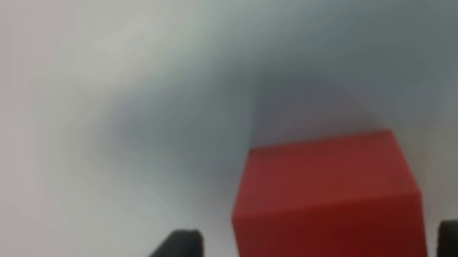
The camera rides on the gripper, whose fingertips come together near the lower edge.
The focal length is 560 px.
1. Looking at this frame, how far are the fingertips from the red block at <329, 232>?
6 millimetres
